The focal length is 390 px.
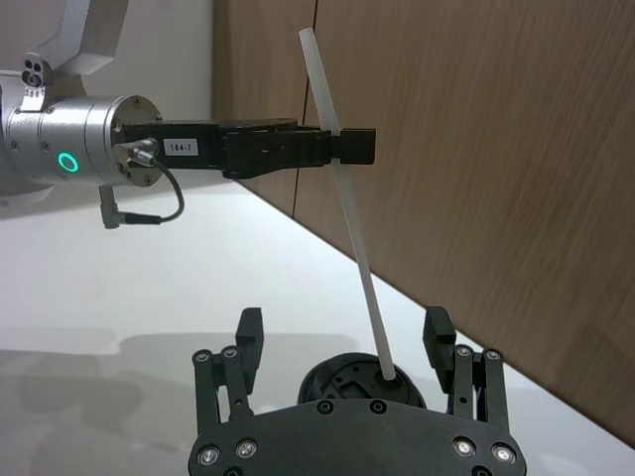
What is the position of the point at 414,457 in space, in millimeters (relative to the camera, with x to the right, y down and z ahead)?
(25, 57, 101)

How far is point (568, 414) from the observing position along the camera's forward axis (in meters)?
0.403

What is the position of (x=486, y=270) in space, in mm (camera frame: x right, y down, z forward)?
(198, 39, 461)

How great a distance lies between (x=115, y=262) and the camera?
0.532 metres

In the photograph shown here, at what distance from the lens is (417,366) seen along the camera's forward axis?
17.37 inches

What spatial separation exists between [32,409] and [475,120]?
0.514 m

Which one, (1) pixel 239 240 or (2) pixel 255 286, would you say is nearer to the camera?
(2) pixel 255 286

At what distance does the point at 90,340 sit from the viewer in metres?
0.406

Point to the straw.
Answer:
(352,228)

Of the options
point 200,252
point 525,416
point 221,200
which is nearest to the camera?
point 525,416

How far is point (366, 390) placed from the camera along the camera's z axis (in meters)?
0.264

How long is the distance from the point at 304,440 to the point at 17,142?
0.836 feet

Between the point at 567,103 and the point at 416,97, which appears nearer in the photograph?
the point at 567,103

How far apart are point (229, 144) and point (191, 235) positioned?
17.99 inches

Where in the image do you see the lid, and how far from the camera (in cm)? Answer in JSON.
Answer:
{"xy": [362, 381], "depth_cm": 27.0}

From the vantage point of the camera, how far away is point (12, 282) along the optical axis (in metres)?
0.472

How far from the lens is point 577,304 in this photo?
0.388m

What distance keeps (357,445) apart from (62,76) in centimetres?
26.8

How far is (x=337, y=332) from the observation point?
47.5cm
